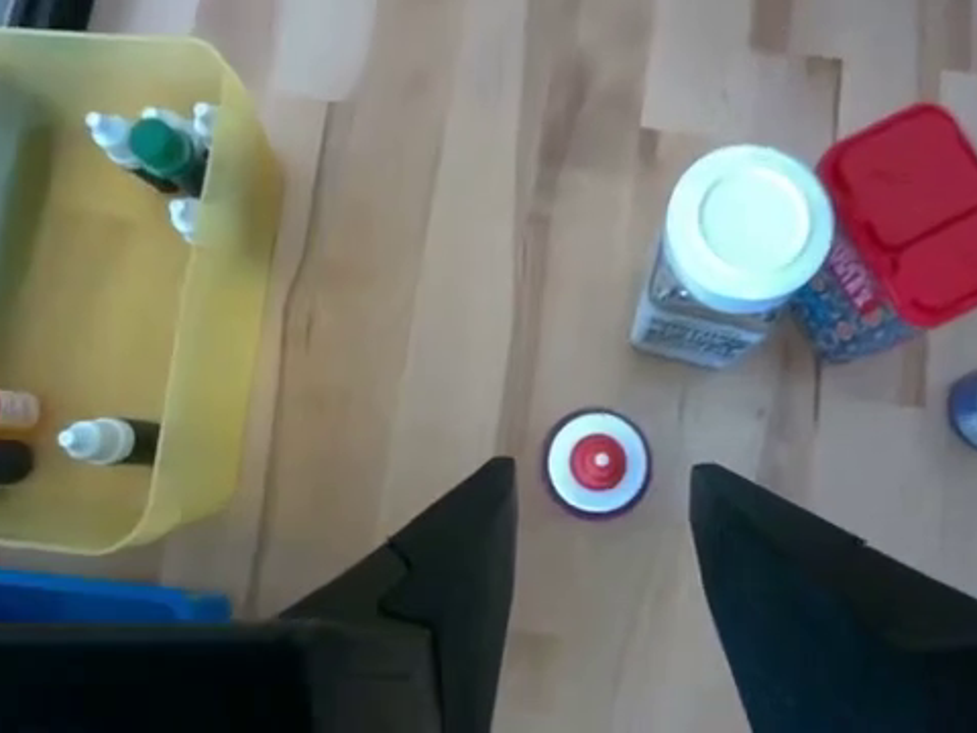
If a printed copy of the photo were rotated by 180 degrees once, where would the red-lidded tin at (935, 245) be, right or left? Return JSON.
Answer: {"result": "left"}
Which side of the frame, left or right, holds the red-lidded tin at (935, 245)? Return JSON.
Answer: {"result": "right"}
